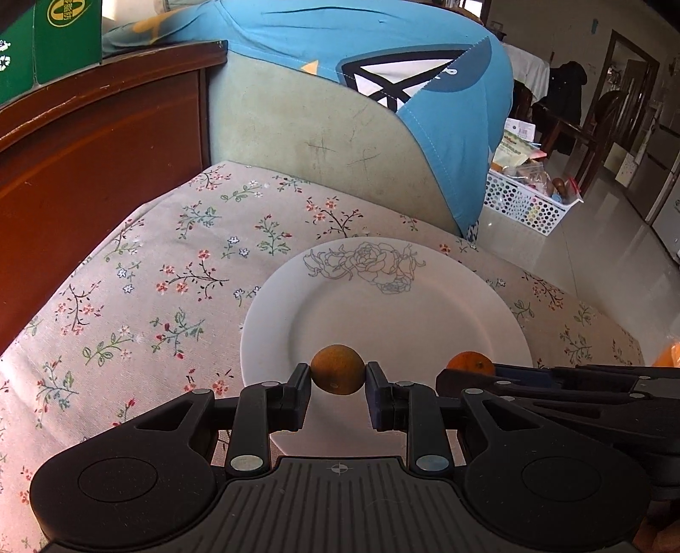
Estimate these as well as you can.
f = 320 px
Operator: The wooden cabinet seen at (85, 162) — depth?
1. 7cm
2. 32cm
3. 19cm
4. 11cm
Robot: 3.
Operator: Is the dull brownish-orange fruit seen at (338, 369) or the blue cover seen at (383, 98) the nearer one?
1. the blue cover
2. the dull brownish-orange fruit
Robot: 2.
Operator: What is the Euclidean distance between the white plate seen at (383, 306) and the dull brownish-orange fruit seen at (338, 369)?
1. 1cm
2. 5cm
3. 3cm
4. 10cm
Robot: 4.
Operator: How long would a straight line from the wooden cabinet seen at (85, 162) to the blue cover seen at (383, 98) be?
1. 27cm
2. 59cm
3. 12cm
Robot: 1.
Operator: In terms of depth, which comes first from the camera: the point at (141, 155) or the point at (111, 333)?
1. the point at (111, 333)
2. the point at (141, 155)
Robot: 1.
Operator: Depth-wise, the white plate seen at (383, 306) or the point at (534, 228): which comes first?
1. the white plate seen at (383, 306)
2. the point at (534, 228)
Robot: 1.
